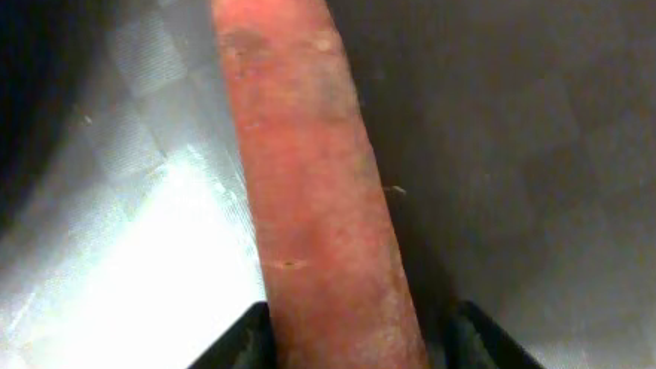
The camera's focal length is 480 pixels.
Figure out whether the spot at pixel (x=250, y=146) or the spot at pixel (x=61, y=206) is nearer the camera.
the spot at pixel (x=250, y=146)

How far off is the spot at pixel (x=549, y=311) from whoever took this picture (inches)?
3.7 inches

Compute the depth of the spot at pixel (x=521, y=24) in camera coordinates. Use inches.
3.2 inches

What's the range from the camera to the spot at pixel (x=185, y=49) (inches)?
3.5 inches

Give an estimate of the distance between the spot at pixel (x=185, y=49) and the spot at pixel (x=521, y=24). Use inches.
2.4 inches

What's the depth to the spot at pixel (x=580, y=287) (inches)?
3.6 inches

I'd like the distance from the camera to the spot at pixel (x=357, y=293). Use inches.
3.1 inches

